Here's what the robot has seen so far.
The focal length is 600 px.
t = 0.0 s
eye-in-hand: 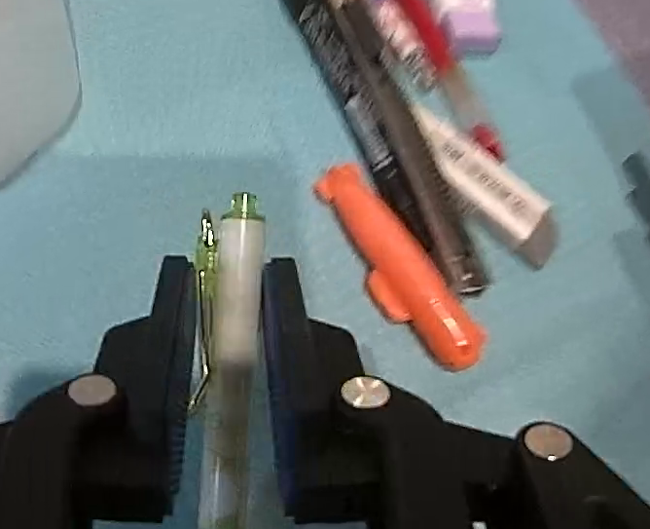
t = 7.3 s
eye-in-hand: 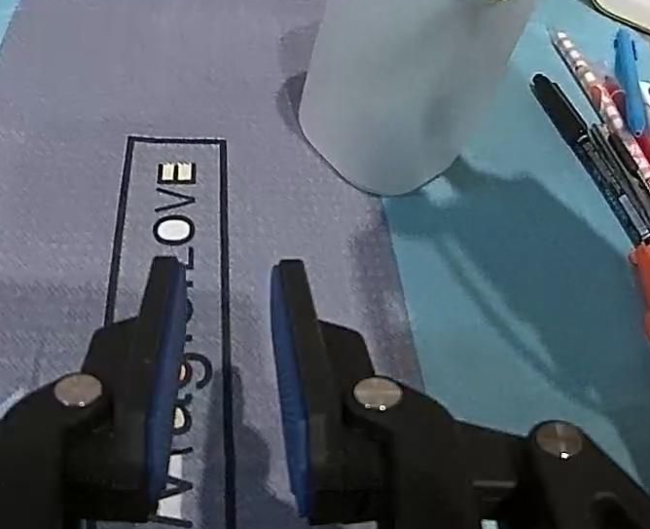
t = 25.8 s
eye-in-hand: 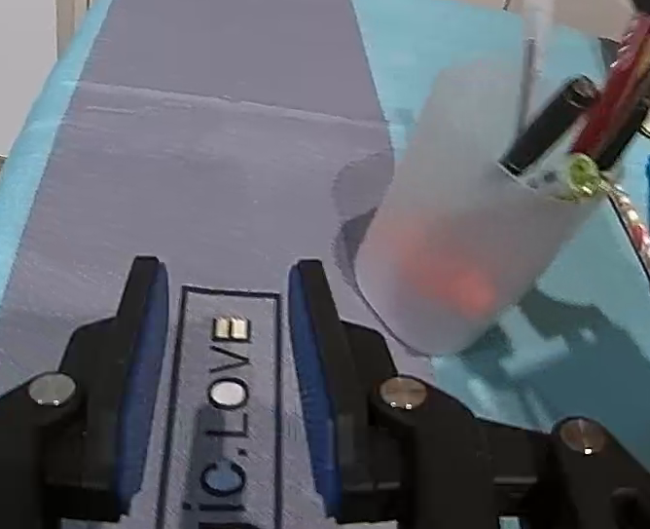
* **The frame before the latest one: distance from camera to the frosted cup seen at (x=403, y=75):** 18.9 centimetres
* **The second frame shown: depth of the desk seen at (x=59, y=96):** 22.2 centimetres
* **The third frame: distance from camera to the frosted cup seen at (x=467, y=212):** 18.5 centimetres
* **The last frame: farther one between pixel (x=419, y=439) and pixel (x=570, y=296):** Pixel (x=570, y=296)
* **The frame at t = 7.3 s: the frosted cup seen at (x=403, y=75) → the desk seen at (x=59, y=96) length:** 14.1 centimetres
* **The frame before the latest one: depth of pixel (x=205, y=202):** 21.3 centimetres
